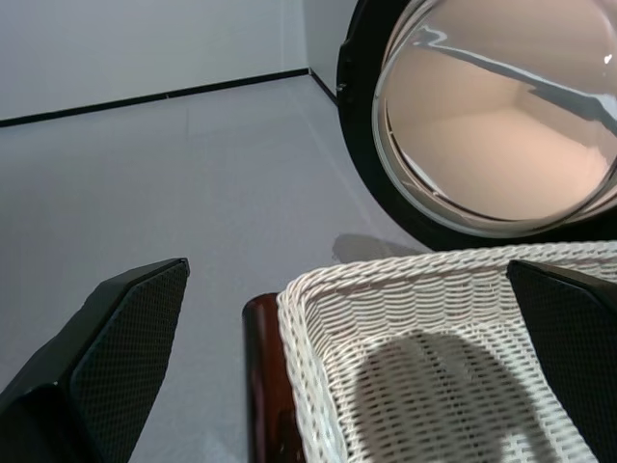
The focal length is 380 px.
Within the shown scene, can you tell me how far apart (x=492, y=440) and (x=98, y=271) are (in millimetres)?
899

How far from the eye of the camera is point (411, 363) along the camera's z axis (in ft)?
0.91

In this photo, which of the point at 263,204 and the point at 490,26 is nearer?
the point at 490,26

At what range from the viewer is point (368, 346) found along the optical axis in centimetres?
28.3

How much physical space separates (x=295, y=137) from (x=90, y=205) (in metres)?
0.69

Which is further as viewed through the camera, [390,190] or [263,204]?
[263,204]

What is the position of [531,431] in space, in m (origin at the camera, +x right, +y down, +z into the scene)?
(0.147, 0.129, 0.245)

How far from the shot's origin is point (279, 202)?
1049 millimetres

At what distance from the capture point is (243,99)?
160.8cm

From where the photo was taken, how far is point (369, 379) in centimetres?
26.8

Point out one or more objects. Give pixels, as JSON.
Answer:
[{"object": "round glass door", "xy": [492, 117]}, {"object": "dark brown post", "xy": [262, 376]}]

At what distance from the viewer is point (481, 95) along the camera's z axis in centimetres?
38.2

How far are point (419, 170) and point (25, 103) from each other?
1.86m

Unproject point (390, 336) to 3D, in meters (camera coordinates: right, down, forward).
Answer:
(0.065, 0.078, 0.291)

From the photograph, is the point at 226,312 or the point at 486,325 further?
the point at 226,312

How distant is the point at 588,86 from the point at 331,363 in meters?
0.32

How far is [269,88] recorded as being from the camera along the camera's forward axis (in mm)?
1693

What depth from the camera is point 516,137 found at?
1.225 feet
